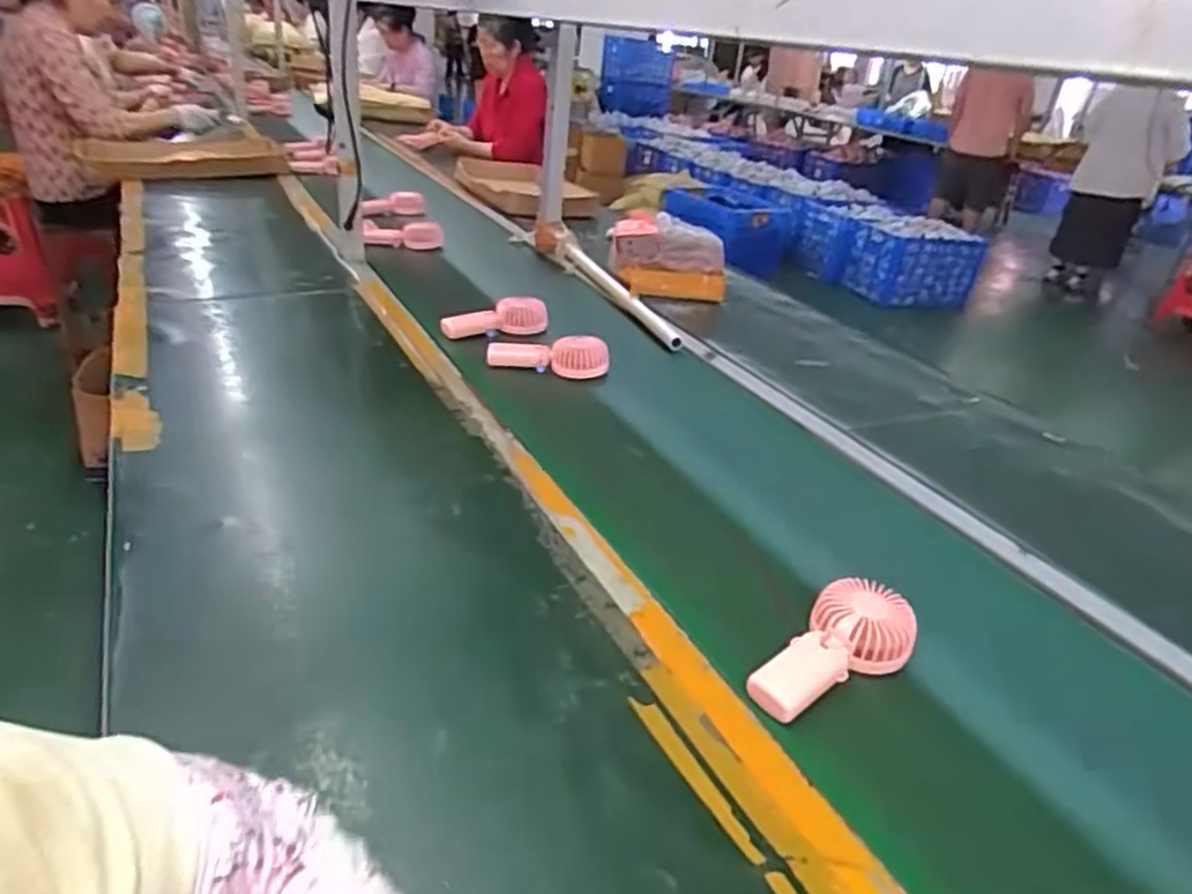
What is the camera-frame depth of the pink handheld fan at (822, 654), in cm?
64.7
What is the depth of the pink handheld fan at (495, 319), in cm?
125.4
